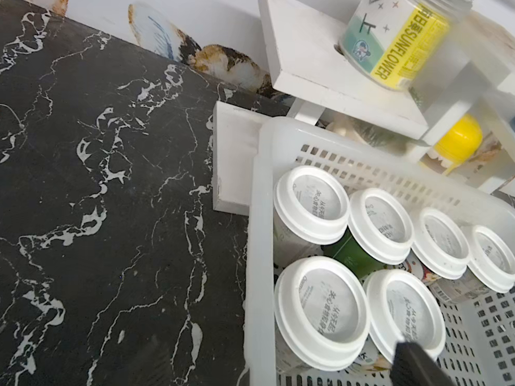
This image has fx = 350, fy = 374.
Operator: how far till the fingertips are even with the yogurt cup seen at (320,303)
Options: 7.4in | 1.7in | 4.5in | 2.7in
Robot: 4.5in
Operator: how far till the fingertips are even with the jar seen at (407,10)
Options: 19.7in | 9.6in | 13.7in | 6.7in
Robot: 9.6in
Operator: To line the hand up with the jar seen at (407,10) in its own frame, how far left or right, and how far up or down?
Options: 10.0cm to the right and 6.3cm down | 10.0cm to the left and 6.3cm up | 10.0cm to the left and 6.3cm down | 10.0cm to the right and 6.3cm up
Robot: 10.0cm to the right and 6.3cm up
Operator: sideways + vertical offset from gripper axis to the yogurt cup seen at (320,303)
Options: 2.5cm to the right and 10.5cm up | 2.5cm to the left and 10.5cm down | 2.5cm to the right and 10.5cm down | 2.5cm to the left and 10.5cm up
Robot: 2.5cm to the right and 10.5cm down
